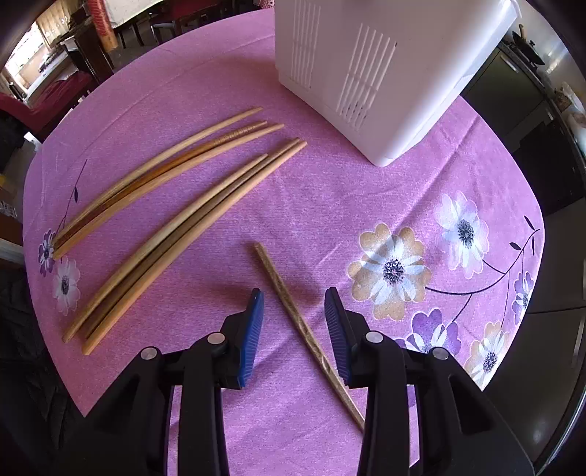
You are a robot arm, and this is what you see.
Q1. which is nearer, the spot at pixel (375, 378) or the spot at pixel (433, 185)
Return JSON.
A1. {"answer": "spot at pixel (375, 378)"}

Q2. How far is it from the spot at pixel (362, 193) over to the spot at pixel (324, 108)? (in inches) Return JSON.
A2. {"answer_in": 2.9}

Q3. Let me know the depth of the spot at pixel (407, 176). (in inches) Return JSON.
A3. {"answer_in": 6.2}

Q4. From the camera, how far is the spot at pixel (324, 108)? (in inches) Return JSON.
A4. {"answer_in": 6.1}

Q5. How far does the spot at pixel (126, 124) lie from the point of view of this shot? (in inches) Return JSON.
A5. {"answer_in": 6.3}

